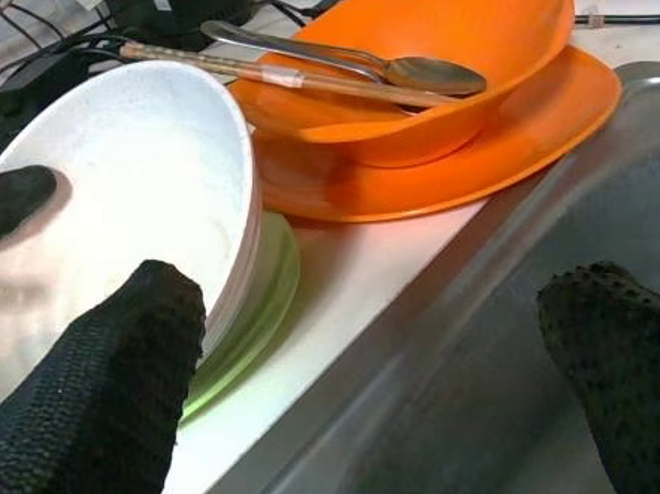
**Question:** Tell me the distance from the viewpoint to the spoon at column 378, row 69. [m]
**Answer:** About 0.369 meters.

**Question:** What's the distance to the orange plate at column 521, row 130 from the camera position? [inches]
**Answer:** About 12.7 inches.

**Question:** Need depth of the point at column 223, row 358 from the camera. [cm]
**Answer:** About 25.8 centimeters.

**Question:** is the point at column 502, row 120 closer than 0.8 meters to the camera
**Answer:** Yep.

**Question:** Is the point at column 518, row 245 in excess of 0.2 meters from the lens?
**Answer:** Yep.

